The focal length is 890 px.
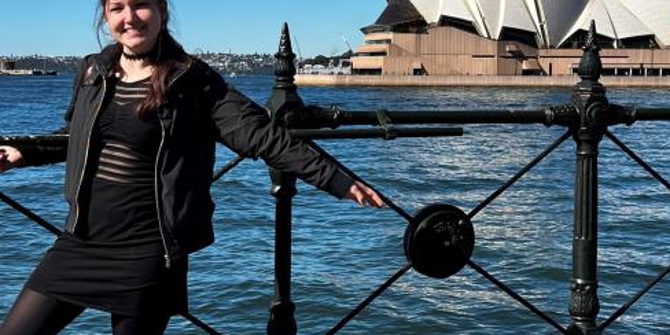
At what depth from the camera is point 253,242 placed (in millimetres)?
11169

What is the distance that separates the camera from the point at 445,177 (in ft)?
59.3

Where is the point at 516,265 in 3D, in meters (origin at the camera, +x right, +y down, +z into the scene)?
(2.02, 1.09, 9.74)

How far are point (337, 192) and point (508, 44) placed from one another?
74.8m

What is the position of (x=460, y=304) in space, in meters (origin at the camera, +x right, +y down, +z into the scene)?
(1.15, 1.25, 8.08)

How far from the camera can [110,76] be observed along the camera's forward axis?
6.80 ft

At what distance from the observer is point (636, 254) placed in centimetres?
1006

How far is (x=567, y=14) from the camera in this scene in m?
72.9

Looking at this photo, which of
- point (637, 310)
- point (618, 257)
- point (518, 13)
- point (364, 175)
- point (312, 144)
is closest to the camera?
point (312, 144)

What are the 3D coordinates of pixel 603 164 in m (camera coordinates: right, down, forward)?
(6.19, -0.07, 20.05)

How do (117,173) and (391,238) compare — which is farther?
(391,238)

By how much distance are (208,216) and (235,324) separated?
5.87 m

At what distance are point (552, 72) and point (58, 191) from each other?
6290 cm

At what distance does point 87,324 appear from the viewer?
7681 mm

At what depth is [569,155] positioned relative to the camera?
870 inches

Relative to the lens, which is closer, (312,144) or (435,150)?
(312,144)

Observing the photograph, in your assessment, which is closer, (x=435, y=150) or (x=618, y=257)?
(x=618, y=257)

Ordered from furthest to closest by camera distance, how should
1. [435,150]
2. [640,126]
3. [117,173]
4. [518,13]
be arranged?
1. [518,13]
2. [640,126]
3. [435,150]
4. [117,173]

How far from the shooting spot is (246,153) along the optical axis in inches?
81.8

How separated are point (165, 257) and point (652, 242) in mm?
9717

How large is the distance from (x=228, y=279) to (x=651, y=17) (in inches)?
2971

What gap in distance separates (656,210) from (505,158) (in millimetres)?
9418

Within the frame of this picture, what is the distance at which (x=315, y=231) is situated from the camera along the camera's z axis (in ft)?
38.7
